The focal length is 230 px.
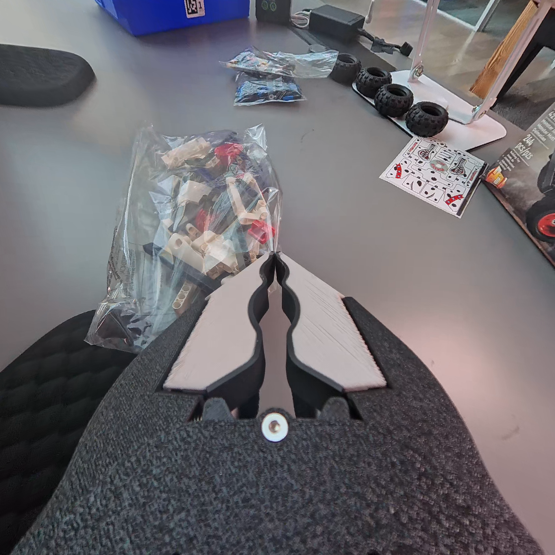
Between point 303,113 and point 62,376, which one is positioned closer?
point 62,376

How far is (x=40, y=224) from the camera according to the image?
0.227m

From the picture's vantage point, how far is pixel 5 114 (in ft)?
0.991

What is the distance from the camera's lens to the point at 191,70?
1.295 feet

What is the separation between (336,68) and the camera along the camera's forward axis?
0.396 meters

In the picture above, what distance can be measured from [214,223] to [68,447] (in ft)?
0.535

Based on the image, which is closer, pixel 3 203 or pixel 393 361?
pixel 393 361

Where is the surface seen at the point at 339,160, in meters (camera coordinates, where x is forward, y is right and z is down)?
(0.310, 0.082, -0.156)

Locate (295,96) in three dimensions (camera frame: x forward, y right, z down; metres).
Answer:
(0.357, 0.027, -0.277)

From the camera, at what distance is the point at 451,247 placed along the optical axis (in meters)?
0.252

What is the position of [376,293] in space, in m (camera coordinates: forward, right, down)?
(0.219, 0.093, 0.015)

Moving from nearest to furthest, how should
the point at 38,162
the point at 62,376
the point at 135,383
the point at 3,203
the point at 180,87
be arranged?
the point at 135,383
the point at 62,376
the point at 3,203
the point at 38,162
the point at 180,87

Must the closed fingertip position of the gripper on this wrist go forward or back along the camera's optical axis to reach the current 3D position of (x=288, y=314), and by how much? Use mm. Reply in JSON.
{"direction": "back", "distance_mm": 46}

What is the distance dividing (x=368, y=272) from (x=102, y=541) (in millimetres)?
229

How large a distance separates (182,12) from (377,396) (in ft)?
2.295

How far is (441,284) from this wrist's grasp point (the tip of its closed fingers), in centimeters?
17.9

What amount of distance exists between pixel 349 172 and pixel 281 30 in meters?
0.458

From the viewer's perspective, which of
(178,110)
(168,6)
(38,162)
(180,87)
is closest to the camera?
(38,162)

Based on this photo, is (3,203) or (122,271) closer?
(122,271)

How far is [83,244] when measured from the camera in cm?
22.1

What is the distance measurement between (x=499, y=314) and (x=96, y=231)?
393 millimetres

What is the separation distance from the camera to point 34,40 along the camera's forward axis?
0.401 meters

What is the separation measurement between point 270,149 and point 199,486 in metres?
0.339

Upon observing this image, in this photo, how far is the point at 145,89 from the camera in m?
0.355

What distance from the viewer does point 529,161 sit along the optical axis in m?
0.253

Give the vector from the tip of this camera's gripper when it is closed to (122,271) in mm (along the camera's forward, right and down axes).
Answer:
(21, -116, 10)

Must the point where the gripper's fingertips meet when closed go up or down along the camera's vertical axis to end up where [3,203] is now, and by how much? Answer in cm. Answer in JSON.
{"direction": "up", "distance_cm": 6.0}
